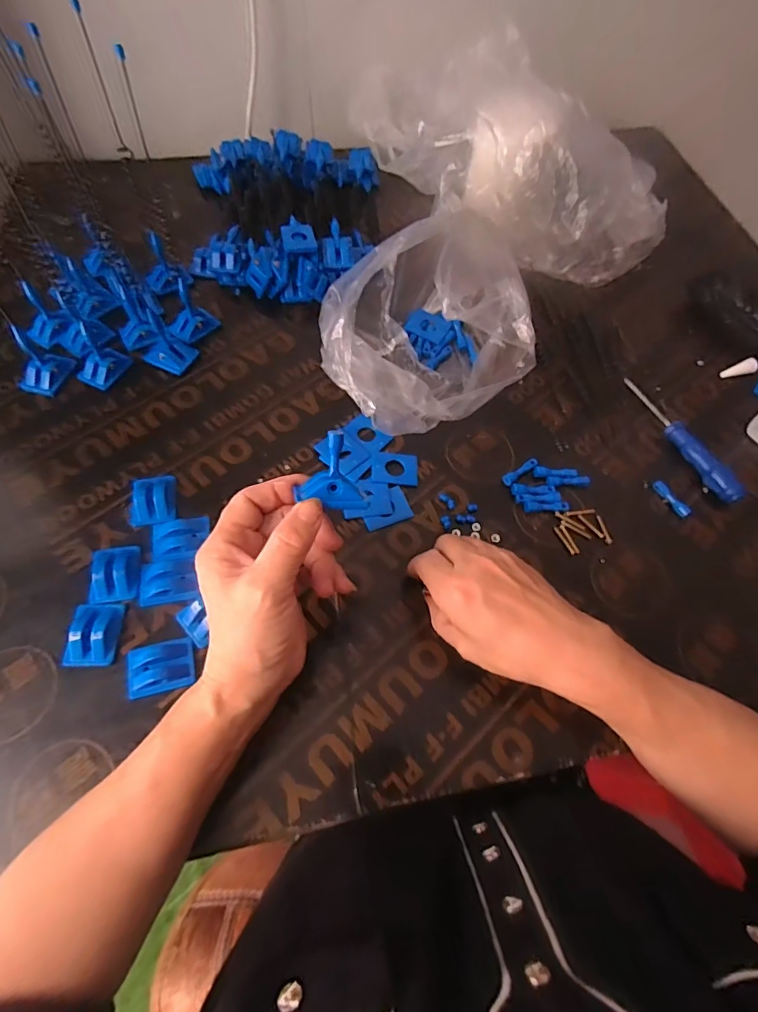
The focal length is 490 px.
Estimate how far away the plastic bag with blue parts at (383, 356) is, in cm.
45.9
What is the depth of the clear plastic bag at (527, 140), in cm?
58.8
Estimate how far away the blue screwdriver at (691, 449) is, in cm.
46.3
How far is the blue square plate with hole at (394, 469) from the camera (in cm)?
44.2
